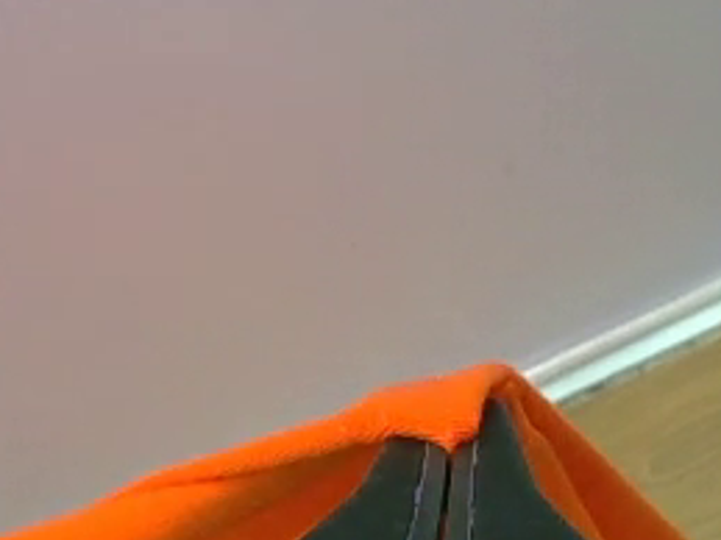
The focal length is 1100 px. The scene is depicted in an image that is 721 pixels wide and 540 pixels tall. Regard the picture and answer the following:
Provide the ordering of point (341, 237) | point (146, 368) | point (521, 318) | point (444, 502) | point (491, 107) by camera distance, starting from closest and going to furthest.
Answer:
point (444, 502)
point (491, 107)
point (341, 237)
point (146, 368)
point (521, 318)

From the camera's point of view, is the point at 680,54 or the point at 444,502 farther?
the point at 680,54

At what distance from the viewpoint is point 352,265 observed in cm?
58.0

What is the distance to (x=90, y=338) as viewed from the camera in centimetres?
57.8

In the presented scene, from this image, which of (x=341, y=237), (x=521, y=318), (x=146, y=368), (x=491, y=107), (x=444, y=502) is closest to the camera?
(x=444, y=502)

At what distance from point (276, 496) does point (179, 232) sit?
15.20 inches

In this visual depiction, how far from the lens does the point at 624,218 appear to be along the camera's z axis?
600 mm

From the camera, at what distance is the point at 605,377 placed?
0.658 meters

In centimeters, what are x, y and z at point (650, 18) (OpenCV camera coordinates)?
(13.4, -11.7, 49.4)

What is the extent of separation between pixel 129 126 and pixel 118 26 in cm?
5.2

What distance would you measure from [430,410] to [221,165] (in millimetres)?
380

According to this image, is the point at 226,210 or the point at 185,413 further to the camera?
the point at 185,413

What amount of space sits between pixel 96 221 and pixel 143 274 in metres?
0.043

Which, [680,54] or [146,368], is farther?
[146,368]

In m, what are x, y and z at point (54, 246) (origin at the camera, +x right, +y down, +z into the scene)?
(-0.139, -0.011, 0.525)

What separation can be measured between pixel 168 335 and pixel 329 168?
0.136 metres

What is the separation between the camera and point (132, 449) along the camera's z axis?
0.661m

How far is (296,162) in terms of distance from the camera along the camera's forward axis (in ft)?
1.695

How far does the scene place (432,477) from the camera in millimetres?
113

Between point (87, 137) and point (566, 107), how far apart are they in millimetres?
221

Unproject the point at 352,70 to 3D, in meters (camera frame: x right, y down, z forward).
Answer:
(-0.003, -0.087, 0.483)

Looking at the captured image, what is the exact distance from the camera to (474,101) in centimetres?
51.1

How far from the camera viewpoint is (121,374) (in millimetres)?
605
